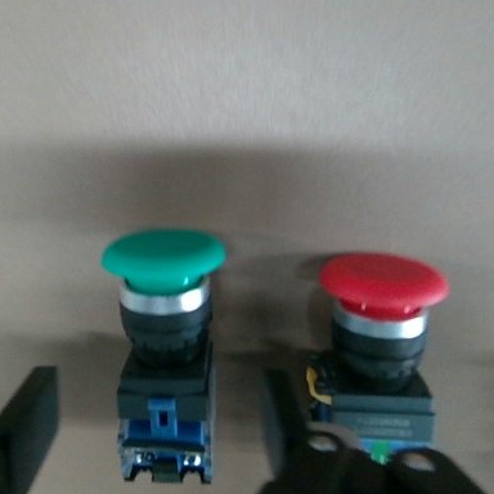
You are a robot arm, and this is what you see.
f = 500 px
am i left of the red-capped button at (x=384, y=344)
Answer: Yep
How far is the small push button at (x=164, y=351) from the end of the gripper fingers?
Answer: Approximately 18 millimetres.
